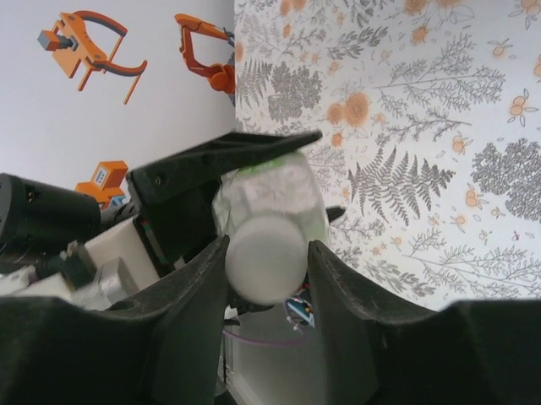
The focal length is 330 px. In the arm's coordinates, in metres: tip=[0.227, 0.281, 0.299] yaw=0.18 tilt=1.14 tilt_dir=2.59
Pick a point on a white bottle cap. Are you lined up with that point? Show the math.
White bottle cap: pixel (266, 257)
Going straight down, the gripper lands at: (540, 187)
Gap right in the picture ≈ 0.019 m, ignoring height (the point only appears left of the landing spot because of the viewpoint)
Gap up in the picture ≈ 0.003 m
Picture right, in the arm's axes = (cos(yaw), sin(yaw)) = (cos(0.18), sin(0.18)) = (0.984, 0.179)
Picture up, in the arm's axes = (-sin(yaw), cos(yaw)) = (-0.179, 0.984)
Move = gap right * picture right + gap up * picture up = 0.019 * (0.984, 0.179) + 0.003 * (-0.179, 0.984) = (0.018, 0.006) m
Goal = tip + move = (0.227, 0.281) + (0.018, 0.006) = (0.245, 0.287) m
Length of the move = sqrt(0.018^2 + 0.006^2) = 0.019 m
Lined up (within 0.02 m)? 0.019 < 0.02, so yes
